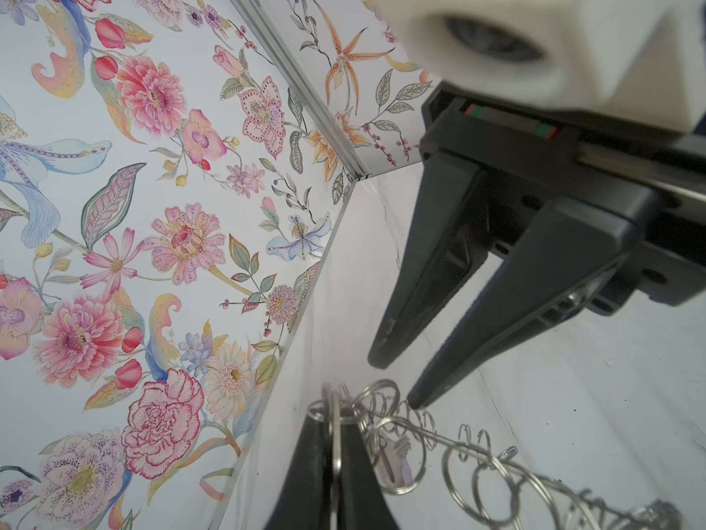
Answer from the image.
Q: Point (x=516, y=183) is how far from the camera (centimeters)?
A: 10
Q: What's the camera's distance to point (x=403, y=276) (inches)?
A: 5
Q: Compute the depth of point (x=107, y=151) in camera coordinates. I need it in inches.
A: 18
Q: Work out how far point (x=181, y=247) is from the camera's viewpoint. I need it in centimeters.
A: 55
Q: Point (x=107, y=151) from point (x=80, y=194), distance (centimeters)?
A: 8
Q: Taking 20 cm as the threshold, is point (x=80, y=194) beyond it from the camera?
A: Yes.
